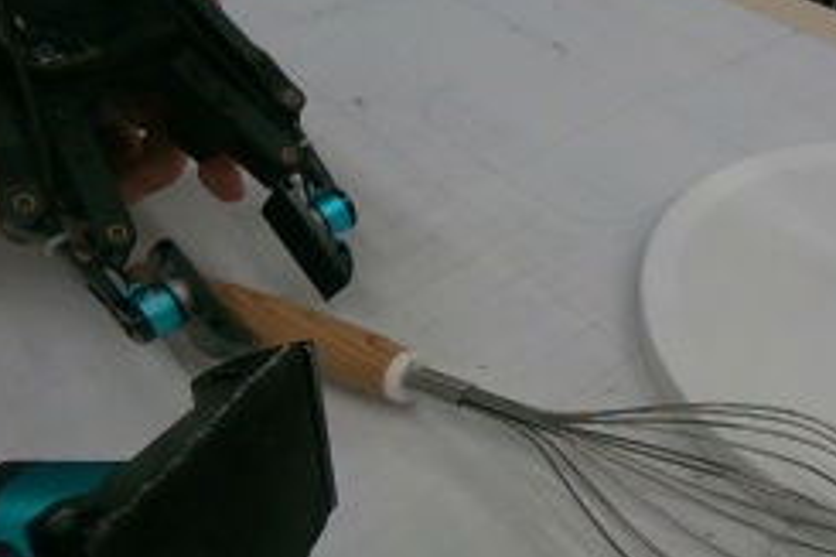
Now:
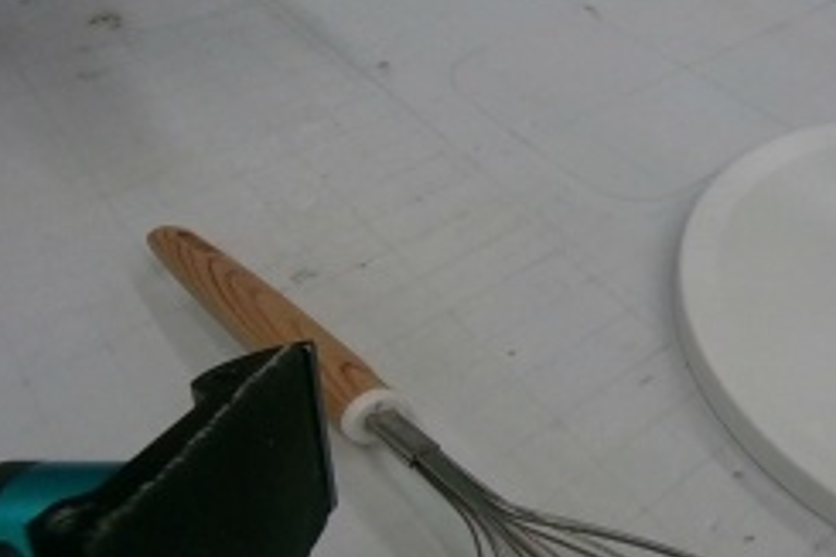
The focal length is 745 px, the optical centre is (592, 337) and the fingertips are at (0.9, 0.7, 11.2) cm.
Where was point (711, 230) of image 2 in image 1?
[671, 249]
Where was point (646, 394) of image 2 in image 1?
[611, 403]
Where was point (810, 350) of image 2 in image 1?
[765, 358]
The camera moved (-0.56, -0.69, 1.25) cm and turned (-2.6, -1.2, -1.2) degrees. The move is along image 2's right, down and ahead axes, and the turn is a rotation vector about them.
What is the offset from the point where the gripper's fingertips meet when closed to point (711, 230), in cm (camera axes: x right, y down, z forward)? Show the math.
Same point in image 1: (671, 249)
Lens distortion: small
Corrected for the turn = (671, 249) rotated by (2.6, 1.2, 1.2) degrees = (690, 216)
Parallax in x = 690 - 711 = -21 px
Pixels from centre = 690 - 592 = 98 px
Depth = (focal length * move right - pixels from centre * move ahead) / parallax = (745 * (-0.56) - 98 * 1.25) / (-21) = (-417.2 - 122.5) / (-21) = -539.7 / (-21) = 25.7 cm
Right of the camera = (x - centre x) * depth / focal length = (711 - 592) * 25.7 / 745 = 4.1 cm
Down from the camera = (y - centre y) * depth / focal length = (230 - 337) * 25.7 / 745 = -3.7 cm
From the fingertips = (right, down, depth) - fingertips = (4.1, -3.7, 25.7) - (0.9, 0.7, 11.2) = (3.2, -4.4, 14.5) cm
Would closing now pinch that exact spot? no
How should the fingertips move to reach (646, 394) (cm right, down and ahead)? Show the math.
Same point in image 1: (611, 403)
Lens distortion: small
Corrected for the turn = (611, 403) rotated by (2.6, 1.2, 1.2) degrees = (626, 370)
Parallax in y = 370 - 394 = -24 px
Pixels from centre = 370 - 337 = 33 px
Depth = (focal length * move down - pixels from centre * move ahead) / parallax = (745 * (-0.69) - 33 * 1.25) / (-24) = (-514.05 - 41.25) / (-24) = -555.3 / (-24) = 23.1 cm
Right of the camera = (x - centre x) * depth / focal length = (646 - 592) * 23.1 / 745 = 1.7 cm
Down from the camera = (y - centre y) * depth / focal length = (394 - 337) * 23.1 / 745 = 1.8 cm
From the fingertips = (right, down, depth) - fingertips = (1.7, 1.8, 23.1) - (0.9, 0.7, 11.2) = (0.8, 1.1, 11.9) cm
Would closing now pinch that exact spot? no
